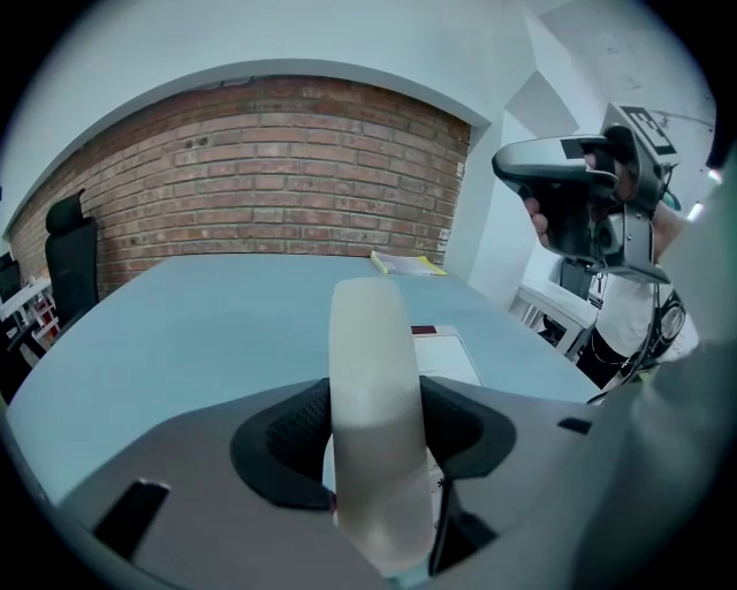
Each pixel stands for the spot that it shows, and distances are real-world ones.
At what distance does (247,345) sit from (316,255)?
497 millimetres

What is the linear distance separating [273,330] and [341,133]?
2.196 feet

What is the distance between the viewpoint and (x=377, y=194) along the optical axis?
61.9 cm

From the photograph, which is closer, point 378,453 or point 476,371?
point 378,453

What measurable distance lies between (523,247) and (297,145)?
1.048 metres

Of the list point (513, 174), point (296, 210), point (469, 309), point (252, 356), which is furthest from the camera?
point (296, 210)

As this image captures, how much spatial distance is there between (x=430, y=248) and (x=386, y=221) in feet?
0.828

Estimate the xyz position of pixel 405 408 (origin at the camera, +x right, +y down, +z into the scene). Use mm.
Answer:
(16, 54, 72)

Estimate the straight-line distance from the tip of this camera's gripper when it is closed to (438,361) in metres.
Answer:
0.086

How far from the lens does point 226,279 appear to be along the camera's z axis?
1.299 feet

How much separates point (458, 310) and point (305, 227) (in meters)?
0.589

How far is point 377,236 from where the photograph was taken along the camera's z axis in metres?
0.699

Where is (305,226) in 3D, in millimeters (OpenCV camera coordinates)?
(-247, -255, 609)

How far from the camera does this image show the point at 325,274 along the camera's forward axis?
1.667 ft

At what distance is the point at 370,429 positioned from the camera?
0.220 ft

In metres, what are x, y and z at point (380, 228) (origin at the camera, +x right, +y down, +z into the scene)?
(0.038, -0.267, 0.686)

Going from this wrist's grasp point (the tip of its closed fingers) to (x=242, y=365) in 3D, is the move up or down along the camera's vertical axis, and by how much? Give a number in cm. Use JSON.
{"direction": "down", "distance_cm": 4.7}

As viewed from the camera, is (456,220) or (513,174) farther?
(456,220)

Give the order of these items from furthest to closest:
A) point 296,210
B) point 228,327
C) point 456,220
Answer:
point 456,220, point 296,210, point 228,327

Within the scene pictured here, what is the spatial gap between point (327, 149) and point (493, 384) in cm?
79.1

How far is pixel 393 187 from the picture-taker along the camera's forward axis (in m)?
0.619

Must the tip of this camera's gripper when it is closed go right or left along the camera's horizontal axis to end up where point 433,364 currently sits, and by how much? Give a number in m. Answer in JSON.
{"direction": "right", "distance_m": 0.055}

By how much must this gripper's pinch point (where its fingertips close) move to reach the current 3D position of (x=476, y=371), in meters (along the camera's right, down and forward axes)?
(0.105, 0.031, 0.052)

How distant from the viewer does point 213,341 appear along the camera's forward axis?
219 millimetres

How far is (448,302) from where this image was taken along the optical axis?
1.480 ft

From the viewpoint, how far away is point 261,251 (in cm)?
60.6

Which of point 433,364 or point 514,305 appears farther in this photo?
point 514,305
